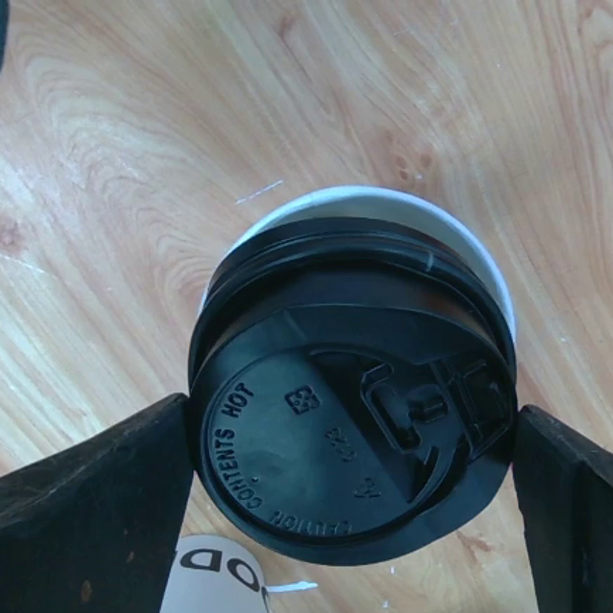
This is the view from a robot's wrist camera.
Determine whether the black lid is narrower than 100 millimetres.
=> yep
